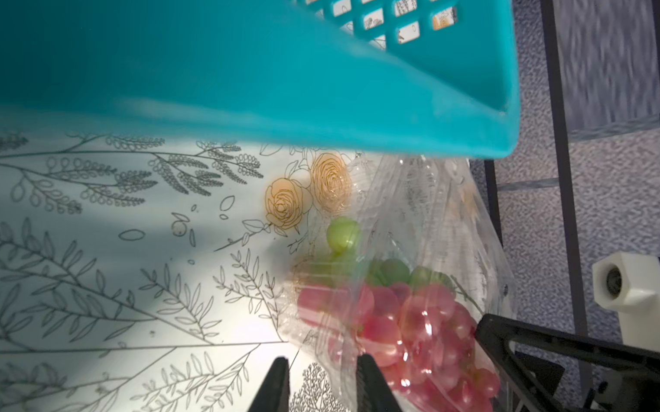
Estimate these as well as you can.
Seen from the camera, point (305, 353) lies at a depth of 0.163 m.
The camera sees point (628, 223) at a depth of 0.355 m.
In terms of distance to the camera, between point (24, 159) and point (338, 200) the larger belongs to point (338, 200).
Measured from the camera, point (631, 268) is 0.190 m away.
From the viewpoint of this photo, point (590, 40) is 0.360 m away.
